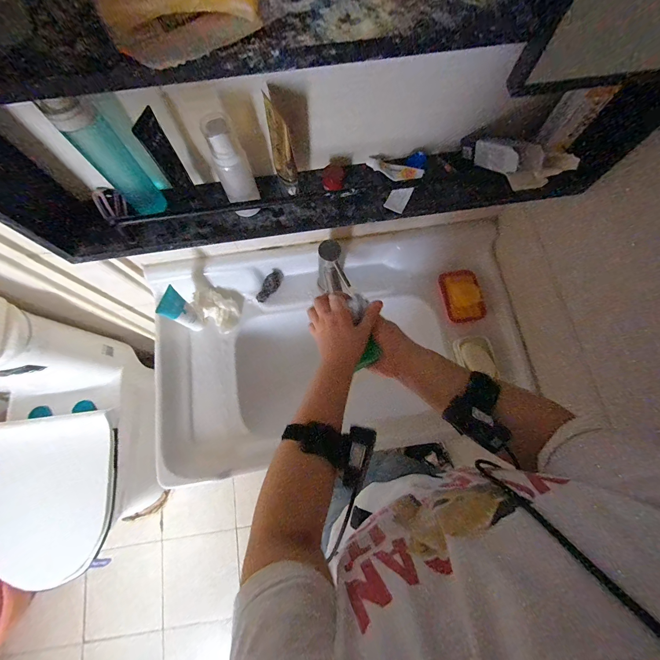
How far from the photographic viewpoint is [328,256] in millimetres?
598

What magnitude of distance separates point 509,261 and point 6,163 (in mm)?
852

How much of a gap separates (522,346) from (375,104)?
571 millimetres

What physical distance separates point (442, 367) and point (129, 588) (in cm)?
164.7

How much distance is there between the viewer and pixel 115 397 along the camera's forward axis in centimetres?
104.7

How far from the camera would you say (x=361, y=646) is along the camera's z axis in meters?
0.207

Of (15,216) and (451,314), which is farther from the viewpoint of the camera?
(451,314)

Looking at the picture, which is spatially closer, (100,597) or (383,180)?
(383,180)

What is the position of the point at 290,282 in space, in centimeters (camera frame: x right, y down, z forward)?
(-9.7, -11.7, 75.5)

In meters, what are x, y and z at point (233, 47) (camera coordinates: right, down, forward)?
(-0.074, -0.218, 0.236)

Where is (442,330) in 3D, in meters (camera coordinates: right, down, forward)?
(0.280, 0.001, 0.758)

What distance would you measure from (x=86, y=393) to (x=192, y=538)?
2.651 feet

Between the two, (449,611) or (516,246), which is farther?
(516,246)

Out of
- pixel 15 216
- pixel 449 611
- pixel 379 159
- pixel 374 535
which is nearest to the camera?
pixel 449 611

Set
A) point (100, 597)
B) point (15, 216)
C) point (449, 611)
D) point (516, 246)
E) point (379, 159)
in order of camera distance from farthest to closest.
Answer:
point (100, 597) > point (516, 246) > point (379, 159) > point (15, 216) > point (449, 611)

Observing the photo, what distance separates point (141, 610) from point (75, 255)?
1561 mm

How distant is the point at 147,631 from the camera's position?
1247 millimetres

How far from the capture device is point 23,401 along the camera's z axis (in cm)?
100.6

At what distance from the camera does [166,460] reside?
0.635 meters

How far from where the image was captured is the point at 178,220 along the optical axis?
1.476 feet

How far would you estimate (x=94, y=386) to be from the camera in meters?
1.008

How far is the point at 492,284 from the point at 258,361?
589mm

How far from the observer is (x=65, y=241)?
41.3 centimetres
